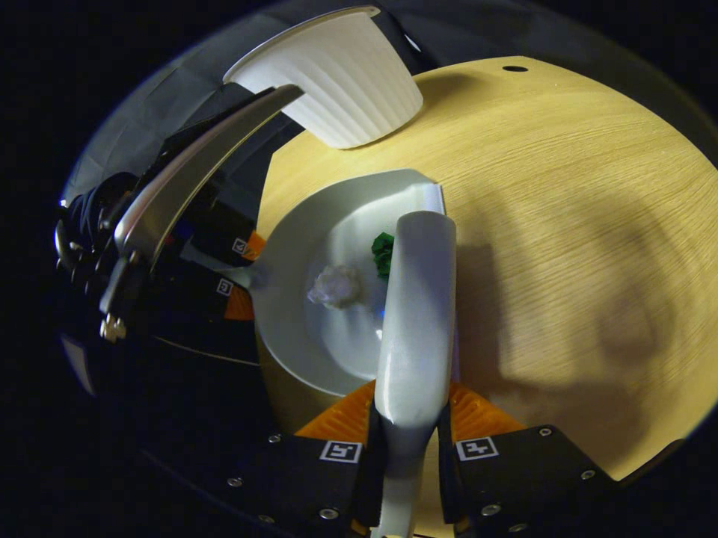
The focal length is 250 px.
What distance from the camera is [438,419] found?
8.8 centimetres

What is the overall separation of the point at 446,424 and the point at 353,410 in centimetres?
4.5

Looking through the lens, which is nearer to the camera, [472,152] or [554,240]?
[554,240]

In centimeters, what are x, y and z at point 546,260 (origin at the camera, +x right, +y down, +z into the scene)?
(14.1, -0.9, 14.1)

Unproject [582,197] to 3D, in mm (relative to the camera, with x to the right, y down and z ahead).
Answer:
(186, -74, 128)

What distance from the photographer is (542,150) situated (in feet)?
0.518

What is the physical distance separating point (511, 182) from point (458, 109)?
0.564ft

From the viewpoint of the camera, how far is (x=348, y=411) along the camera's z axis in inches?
3.80

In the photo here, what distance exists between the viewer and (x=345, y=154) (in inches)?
13.16

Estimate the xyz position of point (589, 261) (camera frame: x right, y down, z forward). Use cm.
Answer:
(17.2, -0.8, 11.8)

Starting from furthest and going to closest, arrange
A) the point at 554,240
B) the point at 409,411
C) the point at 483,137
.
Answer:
the point at 483,137 → the point at 554,240 → the point at 409,411

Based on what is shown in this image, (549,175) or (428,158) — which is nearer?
(549,175)

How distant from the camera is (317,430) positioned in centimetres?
8.0

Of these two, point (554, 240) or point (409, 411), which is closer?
point (409, 411)

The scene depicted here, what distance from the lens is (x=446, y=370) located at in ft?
0.314

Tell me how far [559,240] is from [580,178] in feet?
0.269

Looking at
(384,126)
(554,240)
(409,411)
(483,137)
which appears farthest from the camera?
(384,126)

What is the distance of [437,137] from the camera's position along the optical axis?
239mm

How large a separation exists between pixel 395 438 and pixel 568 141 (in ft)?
1.062

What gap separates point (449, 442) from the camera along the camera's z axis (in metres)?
0.064

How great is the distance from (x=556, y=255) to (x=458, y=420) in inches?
5.98

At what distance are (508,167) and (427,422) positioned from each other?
9.56 inches

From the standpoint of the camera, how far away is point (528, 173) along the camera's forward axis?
164 mm
